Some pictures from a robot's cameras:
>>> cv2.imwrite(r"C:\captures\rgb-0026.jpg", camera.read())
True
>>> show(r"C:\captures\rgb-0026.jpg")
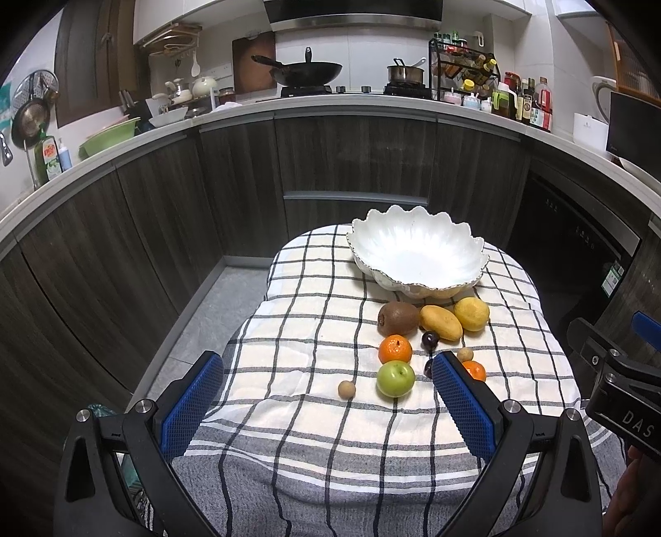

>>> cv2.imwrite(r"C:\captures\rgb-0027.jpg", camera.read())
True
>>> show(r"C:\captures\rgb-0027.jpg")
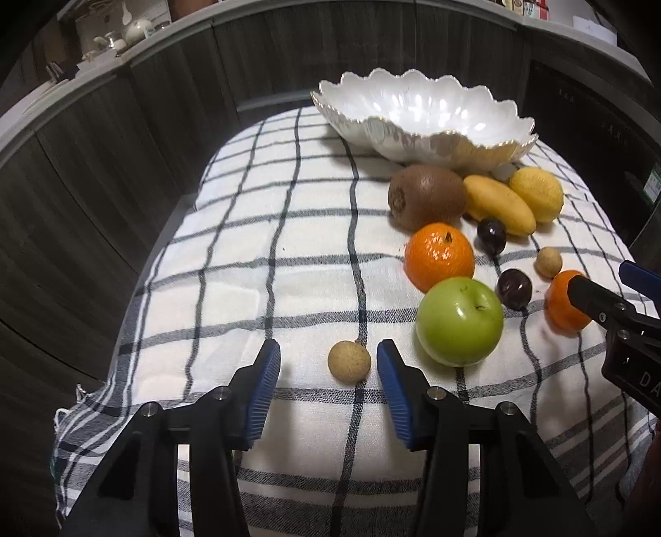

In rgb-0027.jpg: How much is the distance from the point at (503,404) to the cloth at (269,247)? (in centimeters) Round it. They're about 18 cm apart.
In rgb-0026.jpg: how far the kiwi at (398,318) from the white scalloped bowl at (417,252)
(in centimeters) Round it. Around 24 cm, point to point.
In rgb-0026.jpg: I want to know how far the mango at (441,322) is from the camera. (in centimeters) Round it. It's 36 cm away.
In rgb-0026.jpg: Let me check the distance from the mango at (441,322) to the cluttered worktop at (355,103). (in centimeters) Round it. I get 76 cm.
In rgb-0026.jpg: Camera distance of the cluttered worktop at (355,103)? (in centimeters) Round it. The cluttered worktop at (355,103) sits about 71 cm away.
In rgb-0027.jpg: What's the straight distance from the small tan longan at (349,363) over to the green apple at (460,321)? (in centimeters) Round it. About 6 cm apart.
